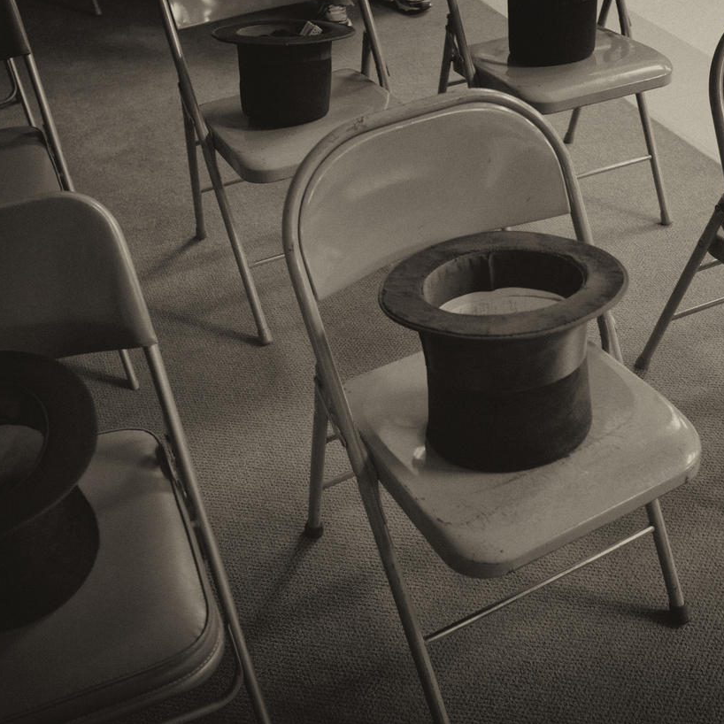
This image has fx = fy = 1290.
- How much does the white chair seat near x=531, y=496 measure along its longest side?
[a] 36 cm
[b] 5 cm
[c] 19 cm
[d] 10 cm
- [a] 36 cm
